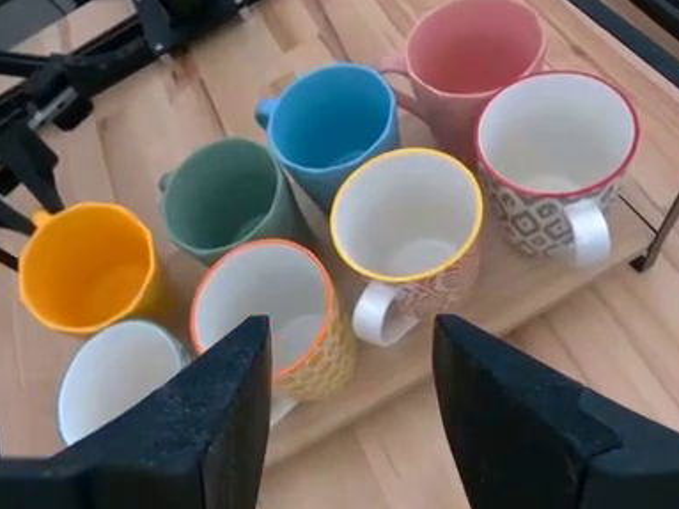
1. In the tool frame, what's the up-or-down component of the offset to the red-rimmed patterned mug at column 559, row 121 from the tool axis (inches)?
up 0.1
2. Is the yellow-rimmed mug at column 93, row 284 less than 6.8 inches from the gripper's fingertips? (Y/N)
N
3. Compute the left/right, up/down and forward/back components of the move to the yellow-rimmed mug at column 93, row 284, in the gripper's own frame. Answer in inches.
left 6.6, down 4.8, forward 11.2
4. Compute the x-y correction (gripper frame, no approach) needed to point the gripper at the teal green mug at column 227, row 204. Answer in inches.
left 2.8, down 2.9
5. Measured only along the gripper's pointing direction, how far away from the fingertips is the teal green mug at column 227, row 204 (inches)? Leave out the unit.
12.6
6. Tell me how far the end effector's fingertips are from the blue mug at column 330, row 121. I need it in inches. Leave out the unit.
13.5
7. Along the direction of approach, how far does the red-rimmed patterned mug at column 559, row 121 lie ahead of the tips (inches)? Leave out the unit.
9.5
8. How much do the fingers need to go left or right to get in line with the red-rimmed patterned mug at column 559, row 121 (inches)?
right 5.4
